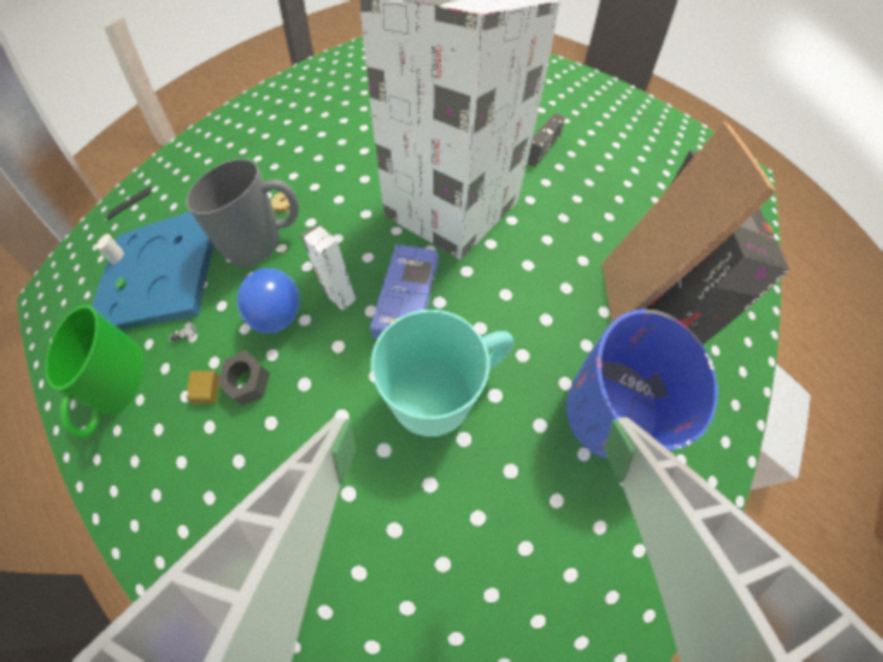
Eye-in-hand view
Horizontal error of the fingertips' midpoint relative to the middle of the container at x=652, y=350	14.7 cm
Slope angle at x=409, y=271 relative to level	0 deg
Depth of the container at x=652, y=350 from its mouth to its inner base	7.7 cm
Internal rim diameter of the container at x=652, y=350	9.7 cm
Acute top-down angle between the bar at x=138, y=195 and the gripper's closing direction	30 deg
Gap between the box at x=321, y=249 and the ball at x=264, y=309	2.2 cm
